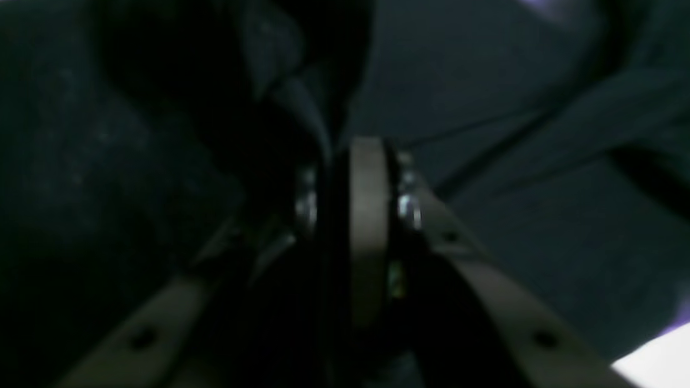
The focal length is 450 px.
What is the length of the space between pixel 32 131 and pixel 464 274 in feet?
0.452

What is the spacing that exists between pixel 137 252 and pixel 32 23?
8.1 cm

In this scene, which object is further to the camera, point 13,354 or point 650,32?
point 650,32

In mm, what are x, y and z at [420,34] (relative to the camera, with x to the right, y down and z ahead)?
(31, -65, 181)

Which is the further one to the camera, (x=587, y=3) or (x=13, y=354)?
(x=587, y=3)

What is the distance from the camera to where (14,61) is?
0.461ft

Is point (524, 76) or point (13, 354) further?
point (524, 76)

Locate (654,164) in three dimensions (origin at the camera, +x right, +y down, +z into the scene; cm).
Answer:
(13.0, -1.3, 18.7)

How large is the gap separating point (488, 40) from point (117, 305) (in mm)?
168

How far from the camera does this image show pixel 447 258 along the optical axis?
78mm

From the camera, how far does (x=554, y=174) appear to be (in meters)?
0.184

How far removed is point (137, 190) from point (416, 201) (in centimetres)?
9.4

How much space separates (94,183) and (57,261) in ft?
0.084

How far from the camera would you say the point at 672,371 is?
18.8 centimetres

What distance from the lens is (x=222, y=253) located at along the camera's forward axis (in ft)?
0.269

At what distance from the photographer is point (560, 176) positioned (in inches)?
7.27

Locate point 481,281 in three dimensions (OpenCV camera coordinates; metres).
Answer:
(0.022, 0.014, 0.073)

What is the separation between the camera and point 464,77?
0.181m

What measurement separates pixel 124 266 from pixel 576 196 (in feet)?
0.559

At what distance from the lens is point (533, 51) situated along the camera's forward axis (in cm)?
18.7

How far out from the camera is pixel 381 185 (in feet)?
0.323
